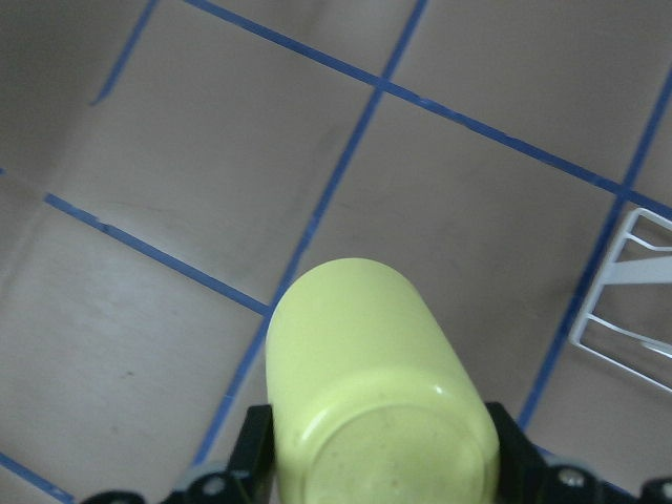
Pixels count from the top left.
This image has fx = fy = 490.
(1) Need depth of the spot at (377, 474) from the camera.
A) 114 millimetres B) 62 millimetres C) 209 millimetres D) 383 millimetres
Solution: A)
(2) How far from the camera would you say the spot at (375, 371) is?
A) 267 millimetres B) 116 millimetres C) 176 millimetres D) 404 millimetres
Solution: B)
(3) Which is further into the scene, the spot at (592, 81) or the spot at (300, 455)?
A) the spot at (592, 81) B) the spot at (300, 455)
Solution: A)
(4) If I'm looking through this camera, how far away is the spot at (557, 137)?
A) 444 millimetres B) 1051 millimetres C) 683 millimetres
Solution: A)
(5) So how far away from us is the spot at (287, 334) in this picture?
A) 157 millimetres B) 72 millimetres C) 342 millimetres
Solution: A)
